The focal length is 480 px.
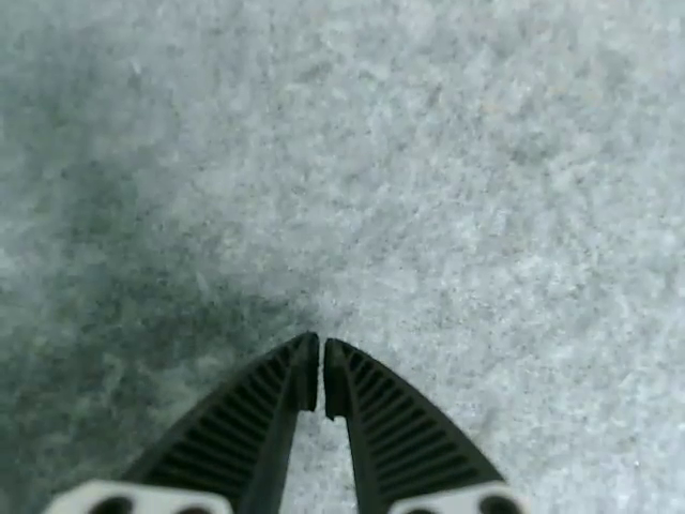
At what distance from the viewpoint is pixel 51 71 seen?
0.152m

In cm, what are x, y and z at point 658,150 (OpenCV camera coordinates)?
(9.7, -3.4, 15.5)

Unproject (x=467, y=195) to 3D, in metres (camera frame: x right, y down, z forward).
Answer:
(0.035, -0.019, 0.151)

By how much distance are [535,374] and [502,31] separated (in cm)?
11.1

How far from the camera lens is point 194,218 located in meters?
0.144

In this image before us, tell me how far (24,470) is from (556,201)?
171mm

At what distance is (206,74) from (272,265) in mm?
66

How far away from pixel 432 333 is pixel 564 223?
0.054 meters

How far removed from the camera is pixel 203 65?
0.509ft

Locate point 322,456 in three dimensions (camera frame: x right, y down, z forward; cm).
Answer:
(-1.0, 6.1, 14.7)

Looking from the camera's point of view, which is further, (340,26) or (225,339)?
(340,26)

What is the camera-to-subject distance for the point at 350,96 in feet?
0.510

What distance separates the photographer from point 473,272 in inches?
5.75

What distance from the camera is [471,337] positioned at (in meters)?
0.143

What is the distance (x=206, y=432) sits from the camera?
0.293 ft

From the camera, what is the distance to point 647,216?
0.151 m

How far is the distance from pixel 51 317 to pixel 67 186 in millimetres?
39

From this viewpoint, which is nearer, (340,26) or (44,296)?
(44,296)

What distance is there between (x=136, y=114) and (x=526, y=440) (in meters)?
0.152

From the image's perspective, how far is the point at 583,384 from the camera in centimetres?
14.1

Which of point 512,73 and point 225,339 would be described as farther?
point 512,73
